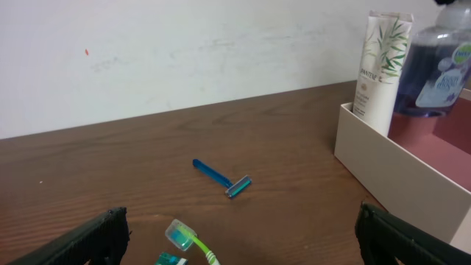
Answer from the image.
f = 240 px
Along the approach axis, how far is the white shampoo tube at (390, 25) ahead of the jaws (mm)? Something like 212 mm.
Compute the lateral displacement of the blue razor from the center of the fingertips. Use mm. Should be 4 mm to the left.
Which way is the white shampoo tube from the fingertips, left or right, and how far (mm)? That's 166 mm to the right.
How much farther forward along the gripper's axis is the blue razor than the fingertips (mm)? The blue razor is 197 mm ahead.
From the wrist camera's point of view, how high or low is the white shampoo tube relative to the gripper's aim (mm)? Moving 64 mm up aligns it.
